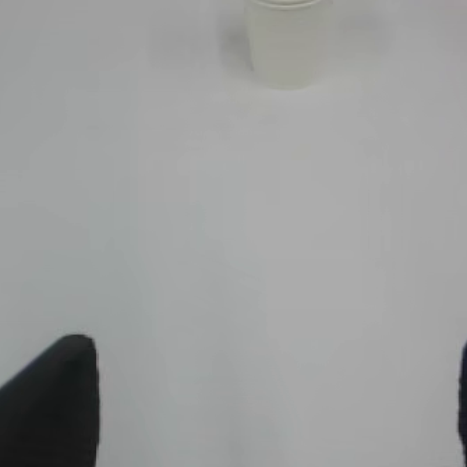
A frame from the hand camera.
| jaw tips to the cup at (x=290, y=10) forward along the gripper's axis (cm) | 37.1 |
| TCP correction for the cup at (x=290, y=10) (cm) | right: 1.1 / up: 3.3 |
